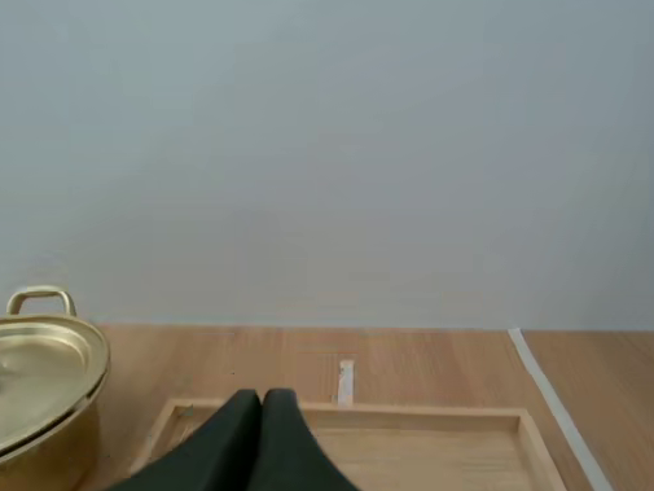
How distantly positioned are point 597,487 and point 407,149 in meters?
0.287

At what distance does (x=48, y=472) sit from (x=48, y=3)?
354mm

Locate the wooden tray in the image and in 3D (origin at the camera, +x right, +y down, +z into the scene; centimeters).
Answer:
(350, 416), at (1.6, 12.2, 35.1)

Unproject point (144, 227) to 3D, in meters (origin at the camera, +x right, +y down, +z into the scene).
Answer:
(-0.174, -0.017, 0.476)

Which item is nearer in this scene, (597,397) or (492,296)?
(597,397)

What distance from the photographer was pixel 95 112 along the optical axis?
43.7cm

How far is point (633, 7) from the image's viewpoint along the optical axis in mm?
391

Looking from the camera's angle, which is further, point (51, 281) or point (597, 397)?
point (51, 281)

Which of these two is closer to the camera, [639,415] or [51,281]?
[639,415]

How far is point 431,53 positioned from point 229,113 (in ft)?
0.566

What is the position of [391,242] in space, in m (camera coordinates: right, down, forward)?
(0.060, -0.002, 0.469)

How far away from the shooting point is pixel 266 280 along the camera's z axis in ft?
1.609

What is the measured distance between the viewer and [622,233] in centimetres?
45.5

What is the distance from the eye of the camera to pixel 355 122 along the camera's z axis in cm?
43.1

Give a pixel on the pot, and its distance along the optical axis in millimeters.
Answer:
(34, 446), 261 millimeters

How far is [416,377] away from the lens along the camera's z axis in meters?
0.425

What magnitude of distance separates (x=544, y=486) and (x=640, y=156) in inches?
11.53

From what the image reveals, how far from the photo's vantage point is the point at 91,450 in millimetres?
323

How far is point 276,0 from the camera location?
0.399 m
